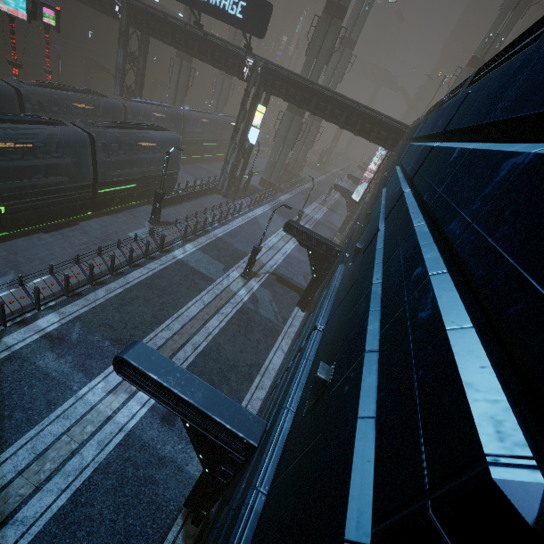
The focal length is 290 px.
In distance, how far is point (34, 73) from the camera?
32.6 m

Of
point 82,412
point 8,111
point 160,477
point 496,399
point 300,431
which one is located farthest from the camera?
point 8,111

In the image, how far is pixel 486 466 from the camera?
906 millimetres

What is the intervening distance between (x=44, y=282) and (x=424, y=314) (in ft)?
48.1

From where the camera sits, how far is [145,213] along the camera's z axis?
20826 millimetres

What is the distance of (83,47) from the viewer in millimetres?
35488

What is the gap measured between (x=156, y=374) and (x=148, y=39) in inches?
1367

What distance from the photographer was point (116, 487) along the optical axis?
821 centimetres

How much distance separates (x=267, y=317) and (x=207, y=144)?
1194 inches

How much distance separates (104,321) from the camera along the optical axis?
1239 cm

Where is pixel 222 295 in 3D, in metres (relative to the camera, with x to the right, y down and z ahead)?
(-2.90, 1.38, 16.73)

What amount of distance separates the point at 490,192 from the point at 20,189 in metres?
19.1

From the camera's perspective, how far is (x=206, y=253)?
1966 centimetres

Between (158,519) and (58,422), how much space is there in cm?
424

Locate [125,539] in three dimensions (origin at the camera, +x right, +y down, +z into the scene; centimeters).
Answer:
(-384, 698, 746)

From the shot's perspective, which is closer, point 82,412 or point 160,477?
point 160,477

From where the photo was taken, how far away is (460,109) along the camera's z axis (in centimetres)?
480

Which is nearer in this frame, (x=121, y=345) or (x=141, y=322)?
(x=121, y=345)

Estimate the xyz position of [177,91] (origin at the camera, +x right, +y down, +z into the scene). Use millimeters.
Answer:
(-11943, -22934, 36209)

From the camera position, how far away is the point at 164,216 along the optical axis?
21.5m

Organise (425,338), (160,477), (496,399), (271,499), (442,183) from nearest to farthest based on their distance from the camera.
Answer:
(496,399), (425,338), (442,183), (271,499), (160,477)

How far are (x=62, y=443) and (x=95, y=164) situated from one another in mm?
14735

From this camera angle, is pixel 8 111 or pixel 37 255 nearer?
pixel 37 255
